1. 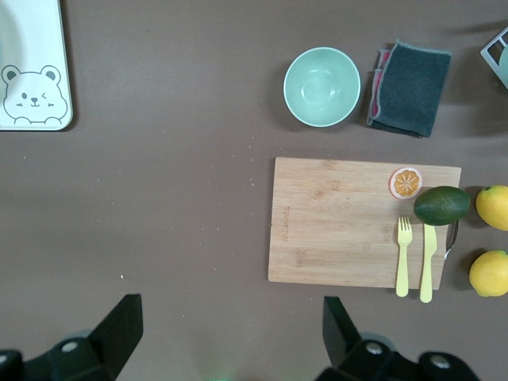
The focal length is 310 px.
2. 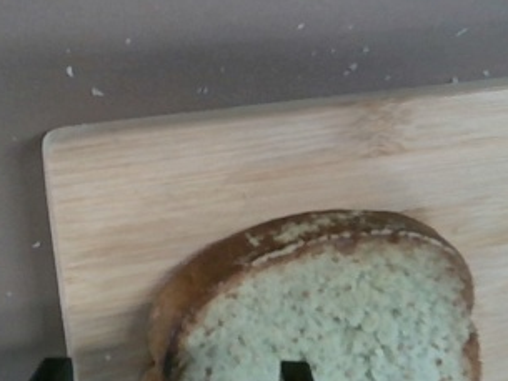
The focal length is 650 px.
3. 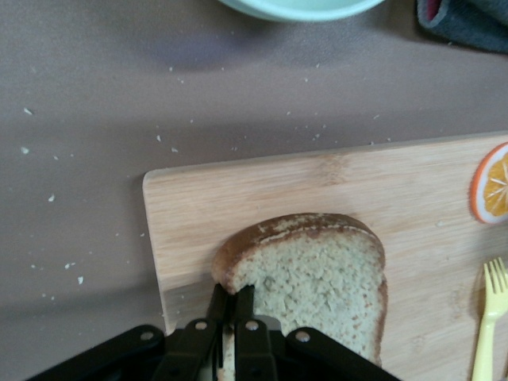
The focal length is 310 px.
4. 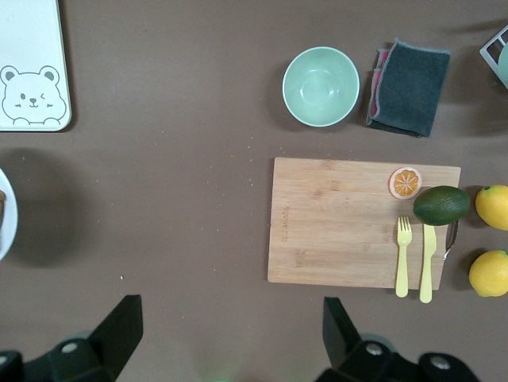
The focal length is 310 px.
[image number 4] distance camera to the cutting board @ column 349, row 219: 558 millimetres
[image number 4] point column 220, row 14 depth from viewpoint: 511 millimetres
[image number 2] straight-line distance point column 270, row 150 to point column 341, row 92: 36 millimetres
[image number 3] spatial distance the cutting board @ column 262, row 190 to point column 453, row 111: 145 millimetres
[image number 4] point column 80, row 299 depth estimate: 622 millimetres
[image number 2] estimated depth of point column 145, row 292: 185 millimetres
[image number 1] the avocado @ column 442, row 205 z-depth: 492 millimetres
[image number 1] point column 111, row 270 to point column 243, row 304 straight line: 272 millimetres
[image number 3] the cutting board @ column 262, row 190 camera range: 158 millimetres
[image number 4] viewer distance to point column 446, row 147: 542 millimetres
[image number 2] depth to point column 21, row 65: 168 millimetres
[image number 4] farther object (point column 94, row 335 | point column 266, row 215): point column 266, row 215
